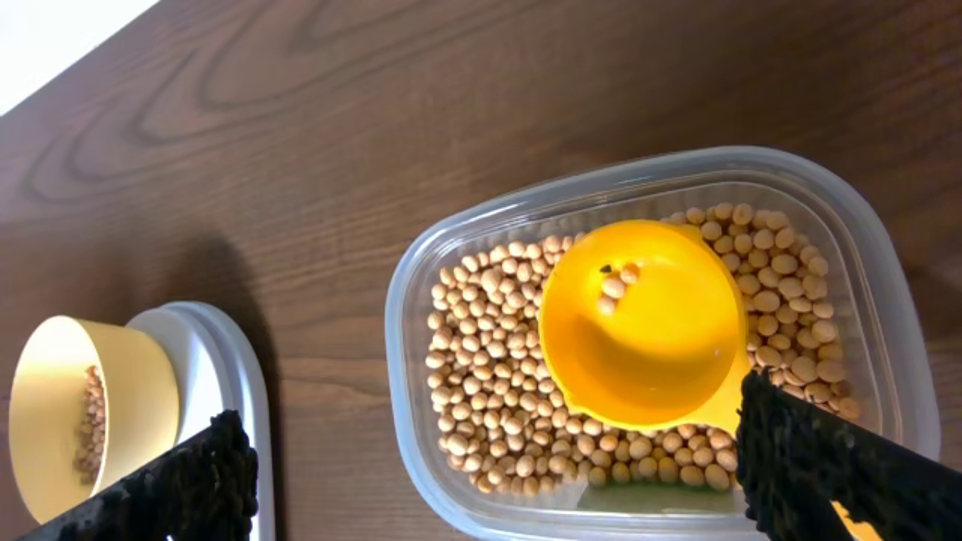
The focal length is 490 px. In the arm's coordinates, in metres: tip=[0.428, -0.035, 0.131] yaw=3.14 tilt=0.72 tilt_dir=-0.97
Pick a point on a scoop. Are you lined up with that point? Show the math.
Scoop: pixel (650, 365)
Going straight down, the gripper lands at: (576, 403)
Error right in the picture ≈ 0.021 m
Error up in the picture ≈ 0.012 m
Picture right, in the arm's axes = (cos(yaw), sin(yaw)) = (cos(3.14), sin(3.14)) = (-1.000, 0.002)
Picture up, in the arm's axes = (-sin(yaw), cos(yaw)) = (-0.002, -1.000)
Move = error right × picture right + error up × picture up = 0.021 × (-1.000, 0.002) + 0.012 × (-0.002, -1.000) = (-0.021, -0.012) m
New position = tip + move = (0.428, -0.035) + (-0.021, -0.012) = (0.407, -0.047) m
Distance to move = √((-0.021)² + (-0.012)²) = 0.024 m
Lined up (within 0.02 m)? 0.024 ≥ 0.02, so no
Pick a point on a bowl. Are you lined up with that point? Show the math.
Bowl: pixel (71, 344)
Going straight down, the gripper lands at: (576, 403)
Error right in the picture ≈ -0.311 m
Error up in the picture ≈ 0.017 m
Picture right, in the arm's axes = (cos(yaw), sin(yaw)) = (cos(3.14), sin(3.14)) = (-1.000, 0.002)
Picture up, in the arm's axes = (-sin(yaw), cos(yaw)) = (-0.002, -1.000)
Move = error right × picture right + error up × picture up = -0.311 × (-1.000, 0.002) + 0.017 × (-0.002, -1.000) = (0.311, -0.018) m
New position = tip + move = (0.428, -0.035) + (0.311, -0.018) = (0.739, -0.053) m
Distance to move = √(0.311² + (-0.018)²) = 0.312 m
Lined up (within 0.02 m)? 0.312 ≥ 0.02, so no
